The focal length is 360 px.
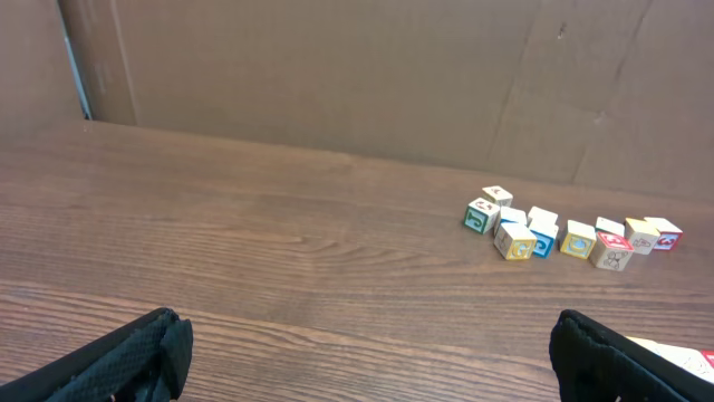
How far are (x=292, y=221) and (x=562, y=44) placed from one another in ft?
1.49

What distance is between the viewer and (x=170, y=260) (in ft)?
1.16

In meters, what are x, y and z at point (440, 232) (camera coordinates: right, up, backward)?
(0.100, -0.037, -0.442)

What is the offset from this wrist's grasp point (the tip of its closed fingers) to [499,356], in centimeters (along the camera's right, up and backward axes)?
(11.5, -9.2, -19.7)

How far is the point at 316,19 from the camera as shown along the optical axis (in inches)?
21.46

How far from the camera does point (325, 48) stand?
0.56 meters

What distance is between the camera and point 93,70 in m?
0.65

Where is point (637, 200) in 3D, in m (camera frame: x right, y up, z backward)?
(0.450, 0.003, -0.578)

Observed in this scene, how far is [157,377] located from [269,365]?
0.20 meters

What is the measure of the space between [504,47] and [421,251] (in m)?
0.34

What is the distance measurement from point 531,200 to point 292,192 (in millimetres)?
352

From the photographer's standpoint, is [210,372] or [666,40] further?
[666,40]

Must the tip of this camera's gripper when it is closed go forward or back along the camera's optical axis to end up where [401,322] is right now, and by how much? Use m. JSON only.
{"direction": "forward", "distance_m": 0.220}

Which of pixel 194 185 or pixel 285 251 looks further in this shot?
pixel 194 185

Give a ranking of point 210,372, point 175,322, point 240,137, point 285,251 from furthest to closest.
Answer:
point 240,137, point 285,251, point 210,372, point 175,322

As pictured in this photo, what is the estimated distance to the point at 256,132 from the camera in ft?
2.13

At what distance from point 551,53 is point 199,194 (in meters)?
0.53

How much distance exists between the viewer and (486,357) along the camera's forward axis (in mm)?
291

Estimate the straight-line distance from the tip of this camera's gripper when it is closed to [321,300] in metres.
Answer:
0.24

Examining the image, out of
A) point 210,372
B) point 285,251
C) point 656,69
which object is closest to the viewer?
point 210,372

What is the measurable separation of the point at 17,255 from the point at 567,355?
0.45 m

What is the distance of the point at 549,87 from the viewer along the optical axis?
1.783ft

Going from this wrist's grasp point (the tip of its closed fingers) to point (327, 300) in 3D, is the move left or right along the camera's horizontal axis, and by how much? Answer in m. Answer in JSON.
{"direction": "left", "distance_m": 0.027}

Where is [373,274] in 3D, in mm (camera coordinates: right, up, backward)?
(15, -72, -365)

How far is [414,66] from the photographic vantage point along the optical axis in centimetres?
55.5

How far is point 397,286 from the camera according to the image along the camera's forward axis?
1.162 ft

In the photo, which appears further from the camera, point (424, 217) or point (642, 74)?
point (642, 74)
